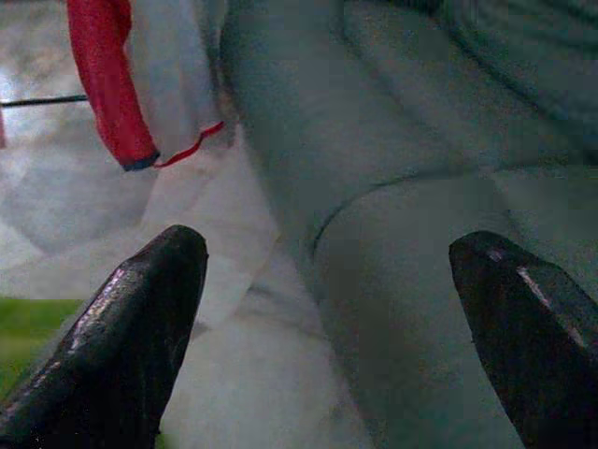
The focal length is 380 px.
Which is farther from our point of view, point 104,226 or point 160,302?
point 104,226

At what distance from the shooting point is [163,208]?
34.18 inches

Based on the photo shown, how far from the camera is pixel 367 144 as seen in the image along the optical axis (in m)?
0.46

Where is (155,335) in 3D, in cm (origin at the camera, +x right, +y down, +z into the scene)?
(-2.6, 2.1, 6.9)

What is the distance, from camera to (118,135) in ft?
1.85

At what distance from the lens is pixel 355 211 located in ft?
1.40

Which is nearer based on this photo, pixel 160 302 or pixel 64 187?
pixel 160 302

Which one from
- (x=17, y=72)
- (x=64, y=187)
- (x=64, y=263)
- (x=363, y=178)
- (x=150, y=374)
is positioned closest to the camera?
(x=150, y=374)

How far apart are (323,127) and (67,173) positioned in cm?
72.5

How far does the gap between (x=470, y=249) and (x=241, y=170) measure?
0.89 meters

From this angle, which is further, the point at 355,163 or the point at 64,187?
the point at 64,187

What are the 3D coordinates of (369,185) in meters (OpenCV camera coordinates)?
(0.080, -0.039, 0.433)

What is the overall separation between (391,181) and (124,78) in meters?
0.41

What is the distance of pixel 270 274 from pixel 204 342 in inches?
7.29

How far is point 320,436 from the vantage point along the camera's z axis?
617 millimetres

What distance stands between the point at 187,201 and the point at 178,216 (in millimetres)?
46

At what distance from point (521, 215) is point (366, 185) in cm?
17.7

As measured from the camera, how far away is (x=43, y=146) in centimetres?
96.1

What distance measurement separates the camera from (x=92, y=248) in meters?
0.80

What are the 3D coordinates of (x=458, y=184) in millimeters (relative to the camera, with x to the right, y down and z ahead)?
(184, -41, 436)

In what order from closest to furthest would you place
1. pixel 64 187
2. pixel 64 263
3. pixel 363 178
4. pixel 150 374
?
1. pixel 150 374
2. pixel 363 178
3. pixel 64 263
4. pixel 64 187

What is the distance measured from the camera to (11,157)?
929mm

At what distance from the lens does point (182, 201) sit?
0.88 m
